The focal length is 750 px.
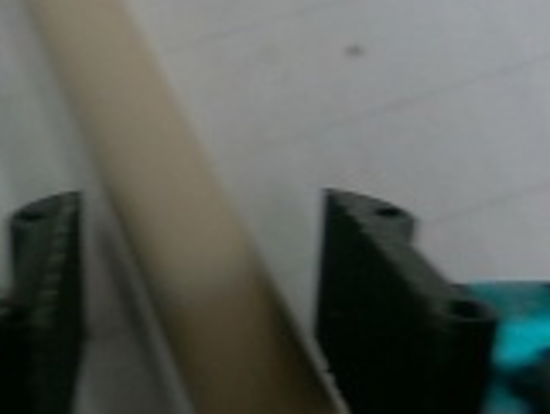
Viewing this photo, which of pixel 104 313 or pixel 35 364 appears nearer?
pixel 35 364

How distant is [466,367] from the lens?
71 millimetres

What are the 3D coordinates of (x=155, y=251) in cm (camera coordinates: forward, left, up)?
(10.4, 1.7, -0.6)

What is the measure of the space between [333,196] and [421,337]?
2.3 centimetres

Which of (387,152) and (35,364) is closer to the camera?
(35,364)

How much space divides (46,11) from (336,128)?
1.97 inches

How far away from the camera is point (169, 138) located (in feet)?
0.373

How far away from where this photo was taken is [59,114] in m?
0.113

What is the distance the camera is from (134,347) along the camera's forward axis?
10.7 centimetres

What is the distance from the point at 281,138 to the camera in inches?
4.72

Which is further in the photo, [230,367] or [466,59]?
[466,59]

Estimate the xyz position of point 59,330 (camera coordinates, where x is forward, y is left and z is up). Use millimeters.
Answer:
(73, 22, -13)

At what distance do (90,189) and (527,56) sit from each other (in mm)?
75

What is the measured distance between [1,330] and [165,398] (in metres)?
0.044

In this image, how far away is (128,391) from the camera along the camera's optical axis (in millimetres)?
105

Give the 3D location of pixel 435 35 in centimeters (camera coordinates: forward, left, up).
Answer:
(13.0, -2.5, 2.8)

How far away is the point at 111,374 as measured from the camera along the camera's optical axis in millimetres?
105

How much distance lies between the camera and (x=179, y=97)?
11.8cm

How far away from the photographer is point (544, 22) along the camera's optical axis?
0.443 feet

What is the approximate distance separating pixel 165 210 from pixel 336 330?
0.111ft

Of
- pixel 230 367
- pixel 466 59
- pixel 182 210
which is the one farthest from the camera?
pixel 466 59

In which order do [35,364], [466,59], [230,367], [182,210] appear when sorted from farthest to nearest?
[466,59] → [182,210] → [230,367] → [35,364]

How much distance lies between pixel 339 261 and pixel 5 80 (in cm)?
6.1
